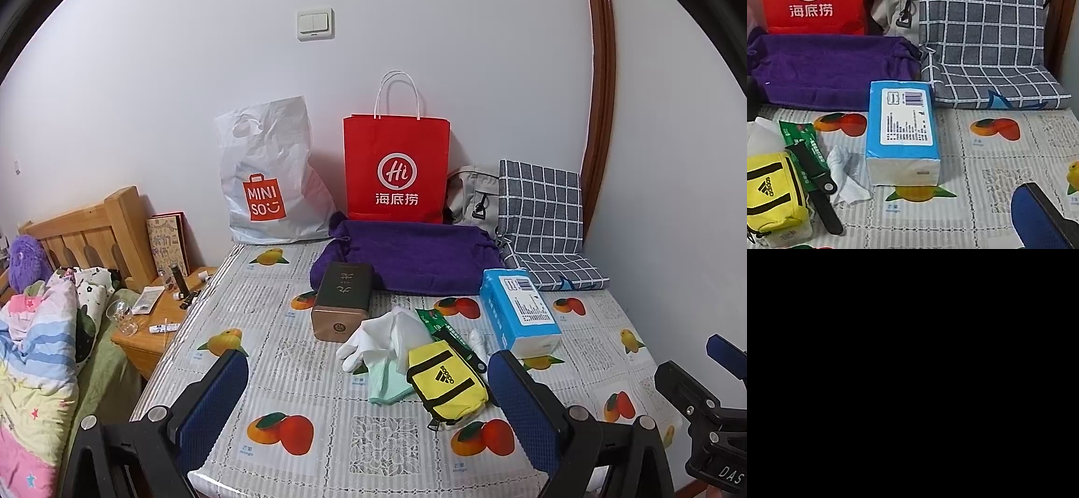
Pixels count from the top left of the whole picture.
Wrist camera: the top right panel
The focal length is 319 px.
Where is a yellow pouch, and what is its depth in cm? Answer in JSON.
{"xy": [773, 198], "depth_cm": 32.5}
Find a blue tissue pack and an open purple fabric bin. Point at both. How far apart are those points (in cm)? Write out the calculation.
Blue tissue pack: pixel (903, 132), depth: about 39.3 cm
Open purple fabric bin: pixel (826, 74), depth: about 60.4 cm
Difference across the image: about 15.5 cm
Depth difference = 60.4 - 39.3 = 21.1 cm
Distance = sqrt(difference across the image^2 + depth difference^2) = sqrt(15.5^2 + 21.1^2) = 26.2 cm
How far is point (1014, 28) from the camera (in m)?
0.596
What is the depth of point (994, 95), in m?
0.509
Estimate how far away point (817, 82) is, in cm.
58.5
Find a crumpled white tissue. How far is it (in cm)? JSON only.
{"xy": [842, 177], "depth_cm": 39.5}
